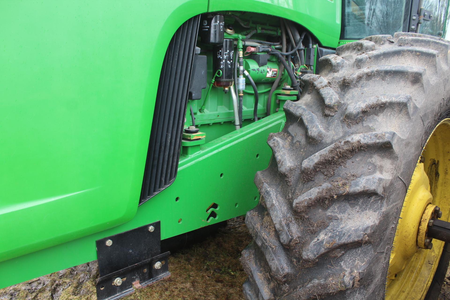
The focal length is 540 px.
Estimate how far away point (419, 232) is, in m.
2.637
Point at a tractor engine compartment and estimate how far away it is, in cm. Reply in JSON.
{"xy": [223, 84], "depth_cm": 279.2}
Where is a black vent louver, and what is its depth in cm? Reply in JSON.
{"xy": [170, 111], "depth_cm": 242.9}
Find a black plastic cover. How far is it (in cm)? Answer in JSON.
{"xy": [198, 77], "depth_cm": 255.6}
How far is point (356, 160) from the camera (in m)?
2.193
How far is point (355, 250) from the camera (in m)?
2.159
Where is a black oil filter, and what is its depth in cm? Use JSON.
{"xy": [212, 29], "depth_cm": 254.5}
